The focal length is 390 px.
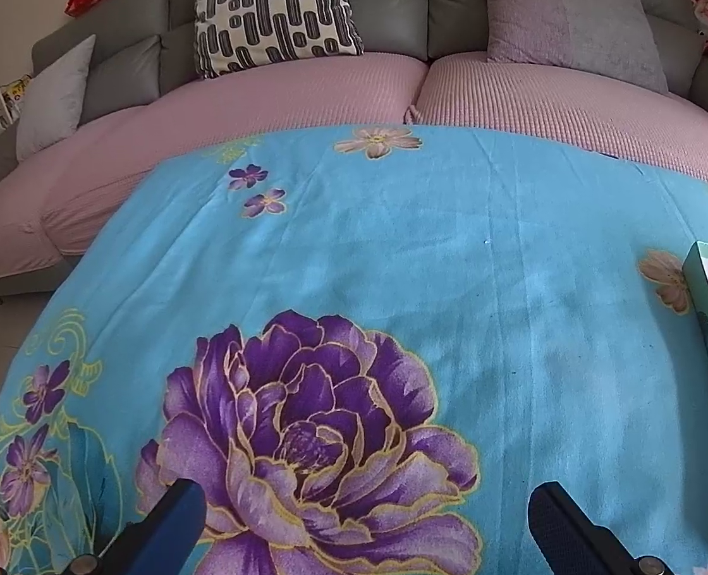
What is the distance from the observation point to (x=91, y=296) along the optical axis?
27.8 cm

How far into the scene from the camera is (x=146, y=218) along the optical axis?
353 millimetres

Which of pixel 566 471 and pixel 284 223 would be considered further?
pixel 284 223

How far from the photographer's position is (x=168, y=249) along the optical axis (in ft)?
1.017

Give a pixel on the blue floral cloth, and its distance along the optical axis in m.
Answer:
(420, 278), 0.253 m

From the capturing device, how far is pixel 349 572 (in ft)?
0.432

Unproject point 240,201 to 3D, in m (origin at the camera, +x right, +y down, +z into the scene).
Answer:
(-0.104, -0.082, 0.344)

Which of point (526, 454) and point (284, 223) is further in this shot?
point (284, 223)

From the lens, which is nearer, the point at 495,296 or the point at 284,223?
the point at 495,296

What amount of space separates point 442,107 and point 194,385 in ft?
1.629

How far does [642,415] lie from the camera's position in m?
0.161

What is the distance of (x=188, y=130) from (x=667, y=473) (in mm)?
730

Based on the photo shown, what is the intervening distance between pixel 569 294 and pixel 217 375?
0.743ft

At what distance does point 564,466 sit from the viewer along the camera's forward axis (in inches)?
6.00

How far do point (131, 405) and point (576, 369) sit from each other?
10.41 inches

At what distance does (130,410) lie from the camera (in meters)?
0.201

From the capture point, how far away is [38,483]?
0.169 m

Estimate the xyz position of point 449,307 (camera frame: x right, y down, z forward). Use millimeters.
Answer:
(58, 11, 233)

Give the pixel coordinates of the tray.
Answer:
(702,301)
